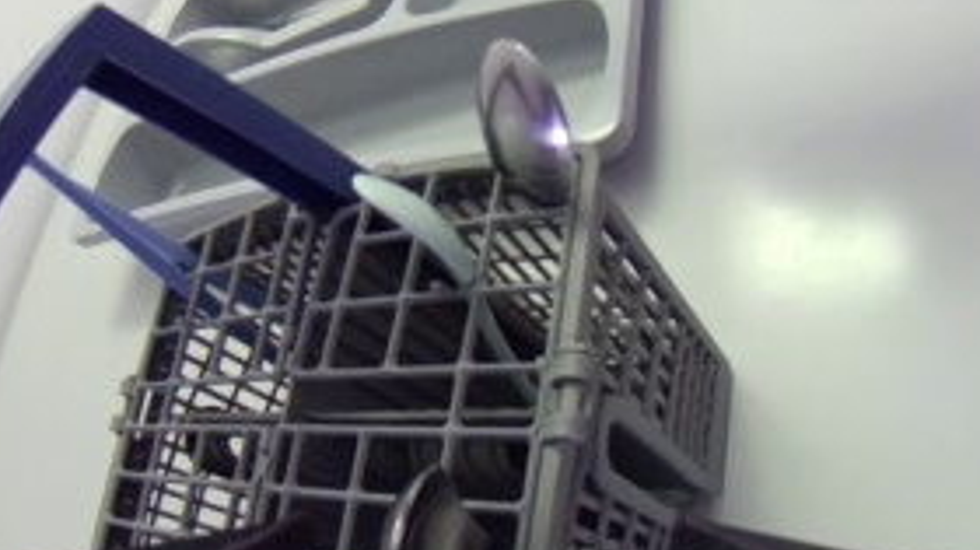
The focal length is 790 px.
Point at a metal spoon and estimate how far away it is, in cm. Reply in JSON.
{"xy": [519, 110], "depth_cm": 15.7}
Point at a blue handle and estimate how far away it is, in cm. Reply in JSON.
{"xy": [110, 57], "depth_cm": 13.7}
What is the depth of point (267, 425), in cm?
18.0
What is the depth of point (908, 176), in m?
0.247
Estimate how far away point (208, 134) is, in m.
0.167
